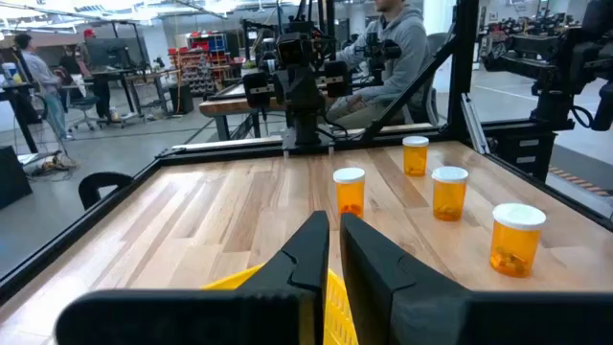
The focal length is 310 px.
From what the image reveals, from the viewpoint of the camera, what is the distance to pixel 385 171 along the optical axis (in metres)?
0.620

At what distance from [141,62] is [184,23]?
88.7 cm

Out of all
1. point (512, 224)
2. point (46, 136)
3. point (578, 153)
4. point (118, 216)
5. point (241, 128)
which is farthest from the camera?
point (46, 136)

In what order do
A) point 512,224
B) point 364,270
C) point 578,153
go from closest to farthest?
point 364,270 < point 512,224 < point 578,153

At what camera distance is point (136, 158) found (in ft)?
10.936

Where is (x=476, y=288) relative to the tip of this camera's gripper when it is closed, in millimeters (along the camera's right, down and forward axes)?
(164, 99, 210)

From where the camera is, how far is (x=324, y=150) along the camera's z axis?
2.500 feet

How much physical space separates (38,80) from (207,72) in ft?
6.565

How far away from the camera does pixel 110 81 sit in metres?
4.902

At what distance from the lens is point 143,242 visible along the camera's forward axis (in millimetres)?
459

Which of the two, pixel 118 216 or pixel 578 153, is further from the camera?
pixel 578 153

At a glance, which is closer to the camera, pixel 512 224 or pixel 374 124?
pixel 512 224

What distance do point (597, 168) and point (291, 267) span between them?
3.082 metres

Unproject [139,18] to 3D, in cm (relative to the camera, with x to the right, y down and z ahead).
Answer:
(-240.9, -223.2, 438.1)

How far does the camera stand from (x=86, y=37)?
14.061 feet

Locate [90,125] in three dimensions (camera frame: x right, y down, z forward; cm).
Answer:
(-328.2, -75.9, 463.5)

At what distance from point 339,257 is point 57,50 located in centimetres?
549.2

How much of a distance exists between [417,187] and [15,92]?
15.118 ft

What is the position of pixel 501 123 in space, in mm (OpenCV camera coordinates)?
(490, -133, 782)

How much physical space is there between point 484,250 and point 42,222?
311.0 centimetres

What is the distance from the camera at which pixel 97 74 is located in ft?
14.591

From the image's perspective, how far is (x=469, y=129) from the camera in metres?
0.703

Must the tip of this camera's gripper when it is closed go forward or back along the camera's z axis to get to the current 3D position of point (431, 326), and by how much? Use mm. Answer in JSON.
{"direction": "back", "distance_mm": 62}

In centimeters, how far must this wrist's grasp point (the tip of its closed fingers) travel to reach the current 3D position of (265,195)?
46.6

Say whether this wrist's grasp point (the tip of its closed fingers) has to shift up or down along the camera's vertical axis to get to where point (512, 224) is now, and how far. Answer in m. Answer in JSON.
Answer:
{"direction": "down", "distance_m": 0.030}

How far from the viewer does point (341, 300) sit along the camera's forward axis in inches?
10.17

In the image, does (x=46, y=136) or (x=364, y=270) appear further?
(x=46, y=136)
